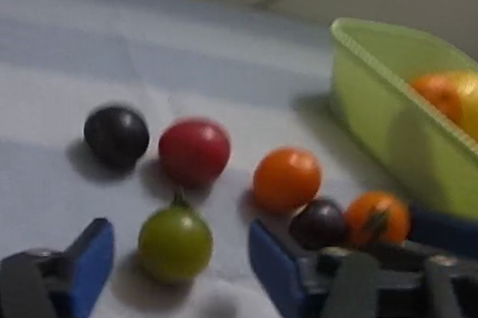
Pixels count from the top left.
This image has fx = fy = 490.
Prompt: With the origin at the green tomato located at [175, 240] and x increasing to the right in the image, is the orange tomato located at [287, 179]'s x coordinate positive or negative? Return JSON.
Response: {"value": "positive"}

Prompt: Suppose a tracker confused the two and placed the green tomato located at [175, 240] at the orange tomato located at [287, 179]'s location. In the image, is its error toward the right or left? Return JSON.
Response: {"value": "right"}

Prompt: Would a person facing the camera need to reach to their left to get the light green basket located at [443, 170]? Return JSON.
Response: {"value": "yes"}

